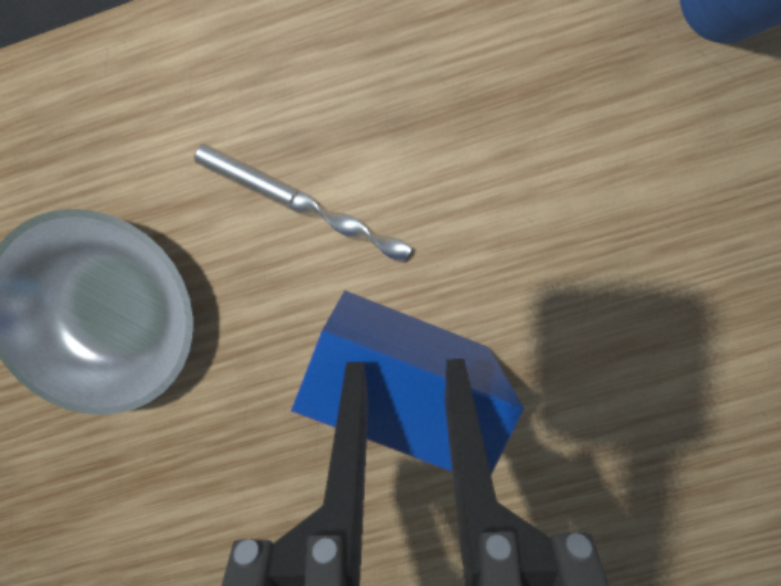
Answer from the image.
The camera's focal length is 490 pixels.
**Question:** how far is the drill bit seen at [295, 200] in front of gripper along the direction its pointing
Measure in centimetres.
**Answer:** 8.2 centimetres.

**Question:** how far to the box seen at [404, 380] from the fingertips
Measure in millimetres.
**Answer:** It measures 8 millimetres.

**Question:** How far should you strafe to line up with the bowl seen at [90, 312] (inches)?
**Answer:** Roughly 5.2 inches to the left for the bowl seen at [90, 312].

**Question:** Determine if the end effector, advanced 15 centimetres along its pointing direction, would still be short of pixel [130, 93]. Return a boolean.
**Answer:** False

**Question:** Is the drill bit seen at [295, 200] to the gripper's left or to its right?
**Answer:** From what I can see, left.

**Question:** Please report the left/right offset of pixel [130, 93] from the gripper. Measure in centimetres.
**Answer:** Should be 10.8 centimetres to the left.

